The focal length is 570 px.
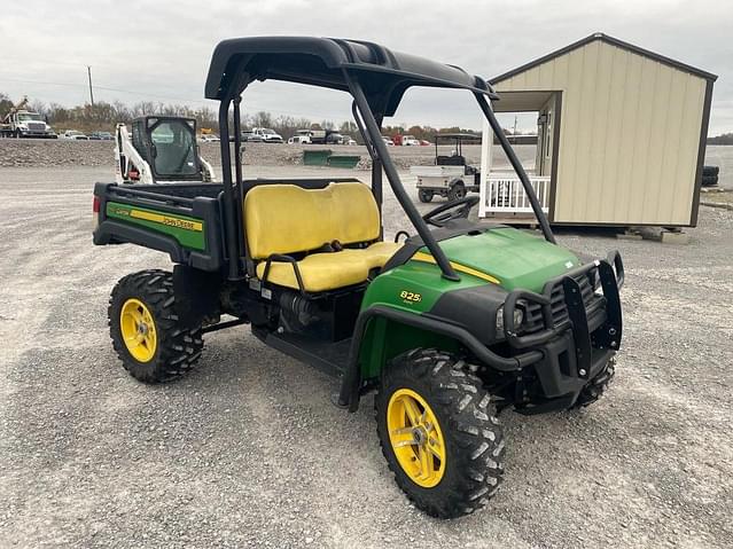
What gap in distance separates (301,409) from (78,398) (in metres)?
1.42

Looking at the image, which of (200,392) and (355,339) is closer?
(355,339)

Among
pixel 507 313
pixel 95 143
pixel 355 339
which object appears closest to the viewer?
pixel 507 313

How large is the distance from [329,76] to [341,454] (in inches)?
91.7

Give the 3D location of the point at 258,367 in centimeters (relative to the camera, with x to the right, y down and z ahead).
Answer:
(-78, 67, 413)

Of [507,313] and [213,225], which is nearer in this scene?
[507,313]

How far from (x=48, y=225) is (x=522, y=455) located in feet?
33.3

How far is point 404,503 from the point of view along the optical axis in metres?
2.59

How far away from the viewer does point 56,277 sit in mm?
6648

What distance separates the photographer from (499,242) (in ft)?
9.71

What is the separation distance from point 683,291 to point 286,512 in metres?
5.36

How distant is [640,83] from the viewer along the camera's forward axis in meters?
8.96

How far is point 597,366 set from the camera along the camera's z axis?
8.76ft

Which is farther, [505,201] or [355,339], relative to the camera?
[505,201]

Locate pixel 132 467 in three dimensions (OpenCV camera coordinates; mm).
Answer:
(-1166, 960, 2861)

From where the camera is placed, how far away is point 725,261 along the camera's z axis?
7878 millimetres

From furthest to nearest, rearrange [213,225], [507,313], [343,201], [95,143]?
[95,143]
[343,201]
[213,225]
[507,313]

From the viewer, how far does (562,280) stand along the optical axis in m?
2.50

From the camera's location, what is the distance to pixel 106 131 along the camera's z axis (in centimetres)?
5030

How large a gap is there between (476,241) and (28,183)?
19.4 metres

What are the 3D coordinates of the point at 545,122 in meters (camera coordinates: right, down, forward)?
(4.25, -3.62, 13.61)

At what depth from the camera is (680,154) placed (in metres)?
9.10

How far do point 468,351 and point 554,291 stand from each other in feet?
1.54
